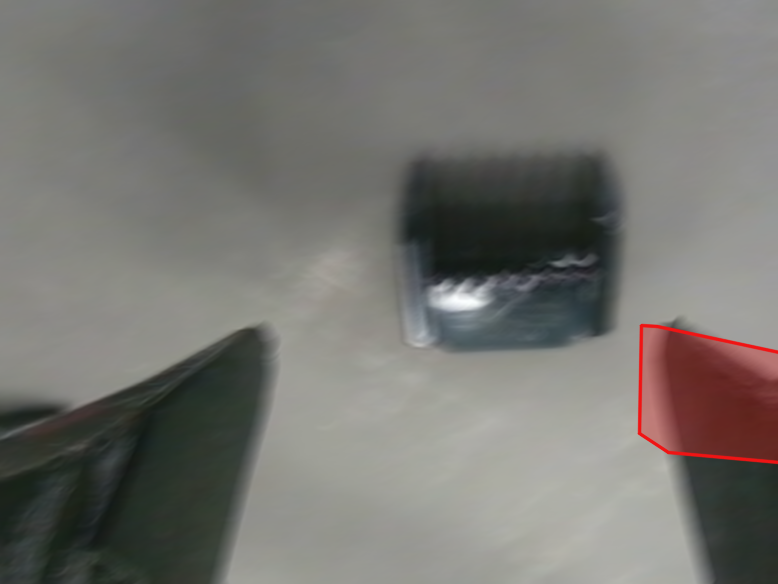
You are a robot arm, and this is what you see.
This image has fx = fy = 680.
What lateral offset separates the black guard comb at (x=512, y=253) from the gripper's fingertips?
right: 0.4 inches
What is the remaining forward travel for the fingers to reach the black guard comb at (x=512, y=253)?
0.7 inches
